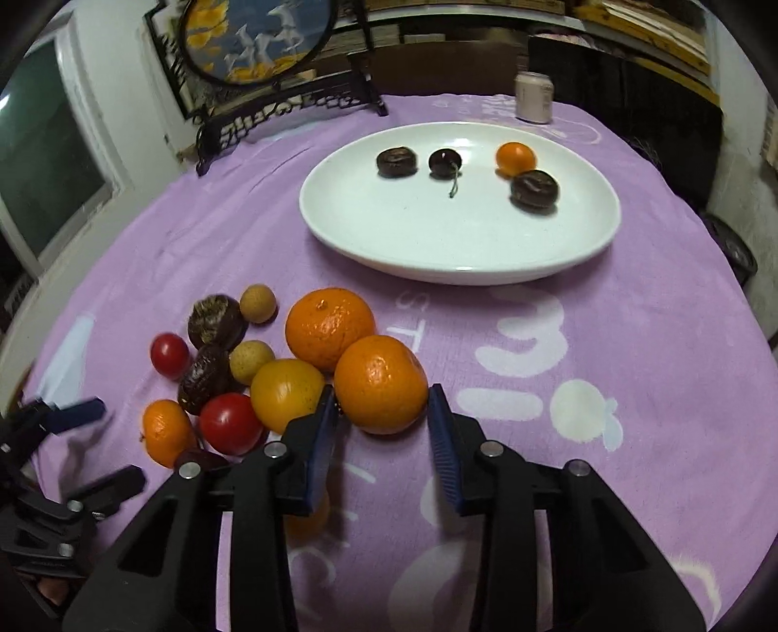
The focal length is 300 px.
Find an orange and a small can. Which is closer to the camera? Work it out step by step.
Orange: at (328, 319), depth ~ 13.4 cm
Small can: at (533, 86), depth ~ 32.1 cm
Comparison: 13.4 < 32.1
Closer: orange
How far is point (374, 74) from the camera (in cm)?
90.7
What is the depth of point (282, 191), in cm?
29.5
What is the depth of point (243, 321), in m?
0.177
